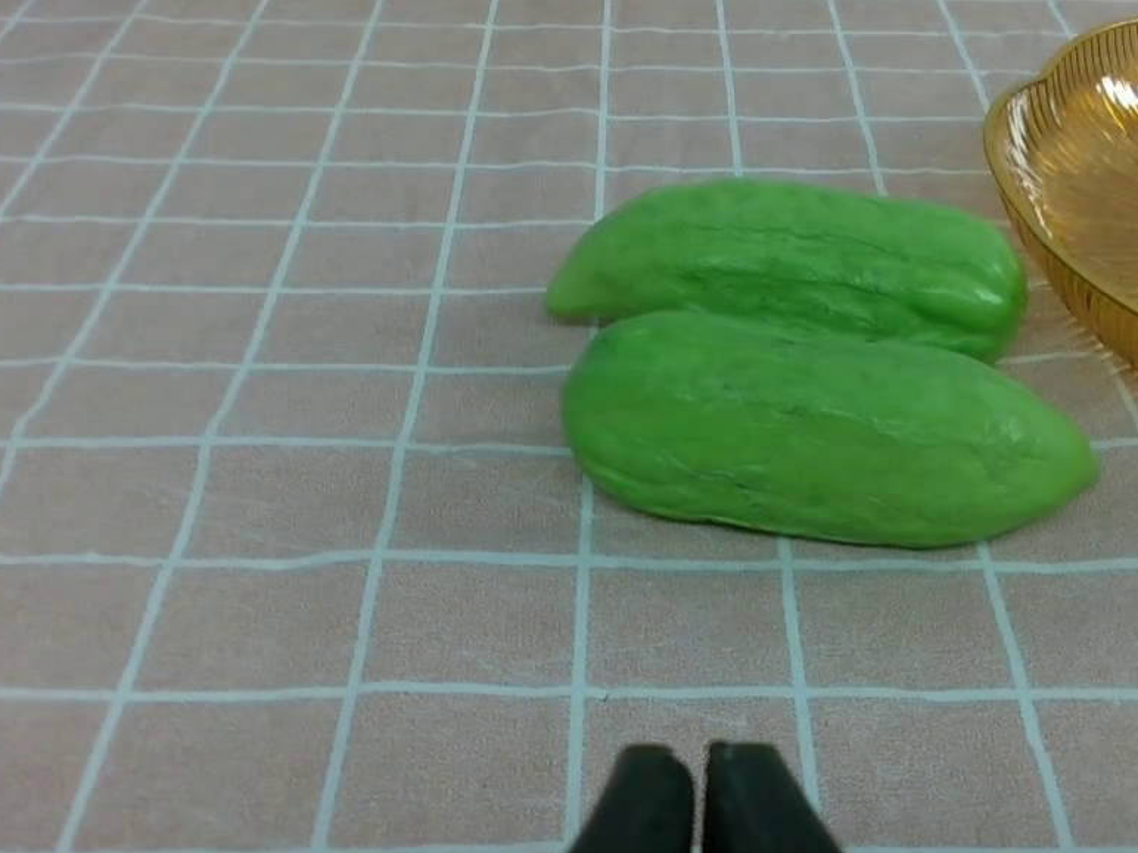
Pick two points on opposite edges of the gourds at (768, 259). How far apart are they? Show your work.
Real span ≈ 12.1 cm
Edges: (577, 242), (1024, 284)
Apparent span = √((1024 - 577)² + (284 - 242)²) = 449 px
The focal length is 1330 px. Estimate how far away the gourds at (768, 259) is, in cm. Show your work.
Distance = focal length × real span / apparent span = 1330 × 12.1 / 449 = 35.8 cm
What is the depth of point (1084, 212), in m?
0.42
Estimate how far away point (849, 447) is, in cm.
29.4
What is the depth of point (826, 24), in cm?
54.4
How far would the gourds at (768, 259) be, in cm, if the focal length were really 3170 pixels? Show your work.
Distance = focal length × real span / apparent span = 3170 × 12.1 / 449 = 85.4 cm
